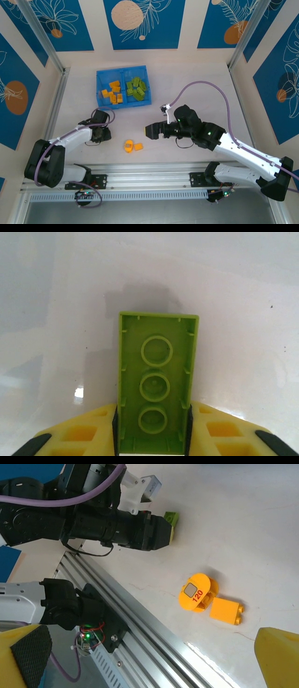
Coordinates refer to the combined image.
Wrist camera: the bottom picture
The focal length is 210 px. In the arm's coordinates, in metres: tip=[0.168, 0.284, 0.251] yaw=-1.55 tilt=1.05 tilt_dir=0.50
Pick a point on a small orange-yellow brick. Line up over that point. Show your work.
Small orange-yellow brick: at (226, 610)
Spot straight below the gripper: (269, 646)
Error right in the picture ≈ -0.044 m
Error up in the picture ≈ 0.048 m
Picture right, in the arm's axes = (cos(yaw), sin(yaw)) = (cos(-1.55), sin(-1.55)) = (0.021, -1.000)
Picture up, in the arm's axes = (-sin(yaw), cos(yaw)) = (1.000, 0.021)
Move = error right · picture right + error up · picture up = -0.044 · (0.021, -1.000) + 0.048 · (1.000, 0.021) = (0.047, 0.045) m
Target = tip + move = (0.168, 0.284) + (0.047, 0.045) = (0.215, 0.329) m
Length of the move = √(0.047² + 0.045²) = 0.065 m
Already lined up (within 0.02 m)? 0.065 ≥ 0.02, so no
